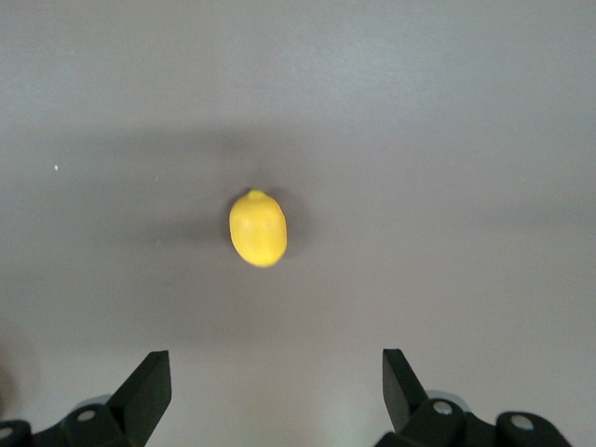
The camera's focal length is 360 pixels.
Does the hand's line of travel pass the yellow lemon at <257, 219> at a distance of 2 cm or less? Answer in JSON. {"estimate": false}
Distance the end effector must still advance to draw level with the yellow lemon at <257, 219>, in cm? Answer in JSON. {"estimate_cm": 23.5}
